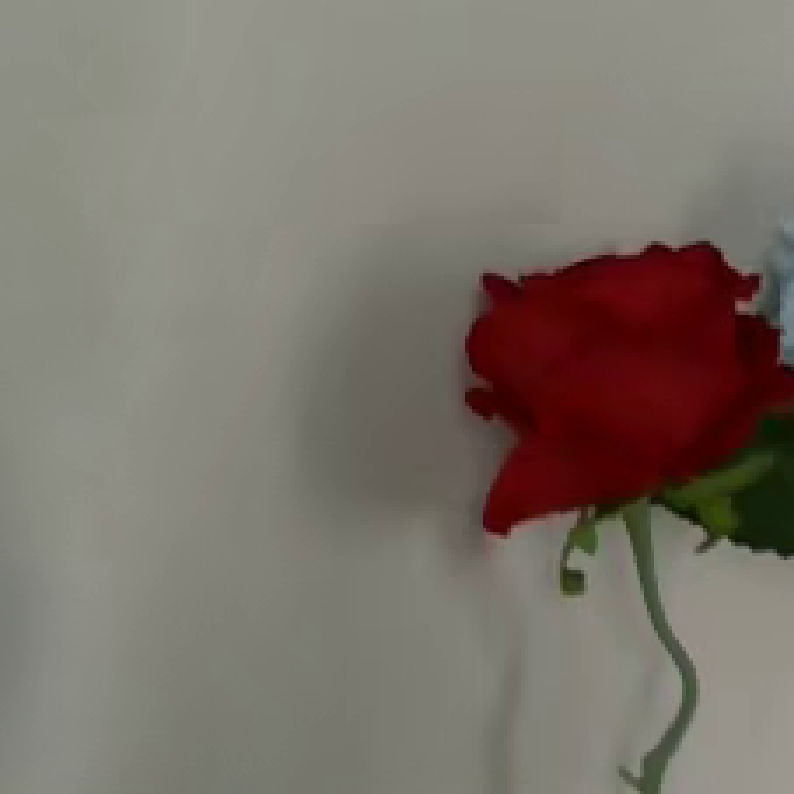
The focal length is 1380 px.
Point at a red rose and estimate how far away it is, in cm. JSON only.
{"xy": [645, 372], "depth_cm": 33.1}
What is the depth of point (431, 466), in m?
0.38
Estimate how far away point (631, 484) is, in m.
0.34
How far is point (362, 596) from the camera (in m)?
0.38
